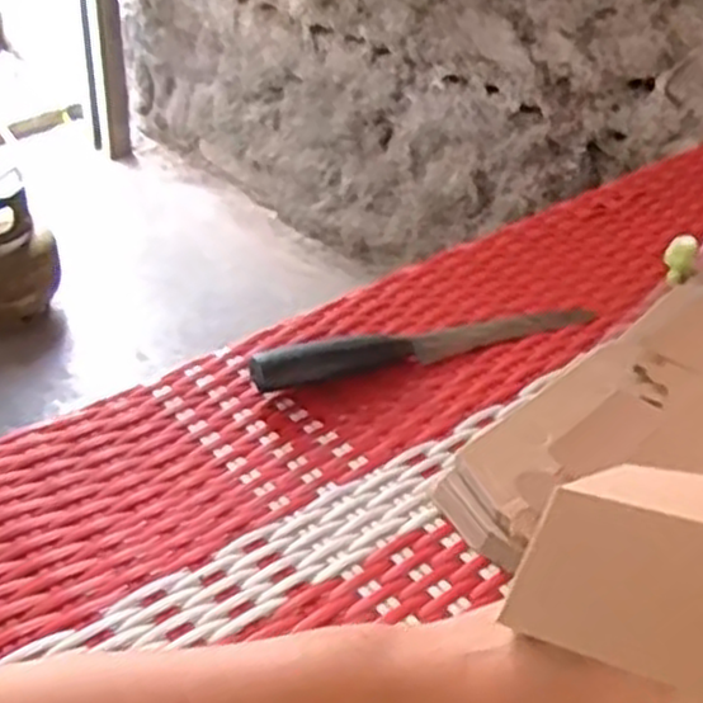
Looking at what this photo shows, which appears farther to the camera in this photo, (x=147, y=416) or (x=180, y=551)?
(x=147, y=416)

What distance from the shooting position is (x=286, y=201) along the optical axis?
89.06 inches

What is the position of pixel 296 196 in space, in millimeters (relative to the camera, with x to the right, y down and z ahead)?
(-137, -377, 2234)

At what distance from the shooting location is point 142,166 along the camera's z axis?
251.5 centimetres

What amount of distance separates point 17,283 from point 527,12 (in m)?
1.063

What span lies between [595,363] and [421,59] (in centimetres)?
136.0

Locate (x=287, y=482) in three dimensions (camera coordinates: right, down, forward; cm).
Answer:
(-3.6, 7.3, 50.7)

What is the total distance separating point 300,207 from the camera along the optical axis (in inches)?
87.89

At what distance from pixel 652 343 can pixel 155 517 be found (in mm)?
325

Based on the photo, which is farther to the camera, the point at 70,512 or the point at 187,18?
the point at 187,18

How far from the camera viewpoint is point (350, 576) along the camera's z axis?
461 mm

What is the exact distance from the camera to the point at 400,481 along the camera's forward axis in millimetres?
516

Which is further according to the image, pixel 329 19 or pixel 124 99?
pixel 124 99

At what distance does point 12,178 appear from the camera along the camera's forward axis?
5.711ft

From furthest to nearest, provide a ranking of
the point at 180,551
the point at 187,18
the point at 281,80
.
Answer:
the point at 187,18
the point at 281,80
the point at 180,551

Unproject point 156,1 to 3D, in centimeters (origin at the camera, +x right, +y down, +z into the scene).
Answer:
(-51.3, -91.5, 239.2)

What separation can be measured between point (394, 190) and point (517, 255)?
125.1 centimetres

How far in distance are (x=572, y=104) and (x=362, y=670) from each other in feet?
4.638

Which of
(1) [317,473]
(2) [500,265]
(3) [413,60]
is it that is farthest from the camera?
(3) [413,60]

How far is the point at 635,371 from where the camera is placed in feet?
1.855

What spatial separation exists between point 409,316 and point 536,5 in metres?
1.123

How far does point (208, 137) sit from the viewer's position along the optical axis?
2414mm

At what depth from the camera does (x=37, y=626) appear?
0.414 m
